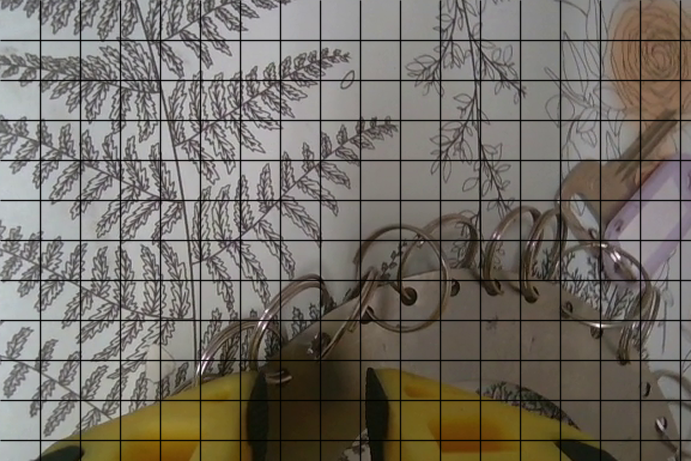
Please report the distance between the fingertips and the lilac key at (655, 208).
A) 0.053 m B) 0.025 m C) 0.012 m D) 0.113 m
D) 0.113 m
